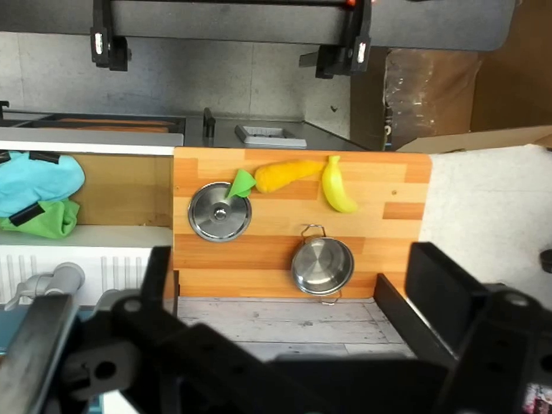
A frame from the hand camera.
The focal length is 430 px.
### is the metal pot thinner than 0.07m across
Yes or no?
no

### Q: distance between the toy banana near column 336, row 186 and the metal pot near column 322, row 267, in m?
0.139m

### The metal pot is how far from the camera, in m?
The depth is 0.696m.

